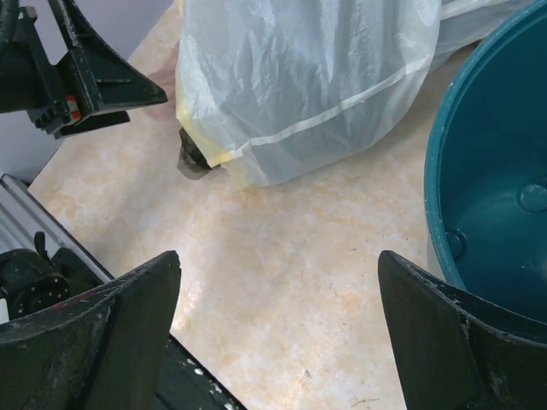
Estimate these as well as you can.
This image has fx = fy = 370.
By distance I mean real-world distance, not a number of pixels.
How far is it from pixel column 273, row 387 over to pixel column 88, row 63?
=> 38.9cm
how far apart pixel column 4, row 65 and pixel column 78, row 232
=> 34.8cm
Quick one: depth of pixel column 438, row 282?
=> 10.5cm
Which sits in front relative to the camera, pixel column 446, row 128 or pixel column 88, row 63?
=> pixel column 446, row 128
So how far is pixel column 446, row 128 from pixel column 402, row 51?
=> 19.5cm
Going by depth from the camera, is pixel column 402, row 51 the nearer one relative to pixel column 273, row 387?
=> yes
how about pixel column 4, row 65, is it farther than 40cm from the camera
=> no
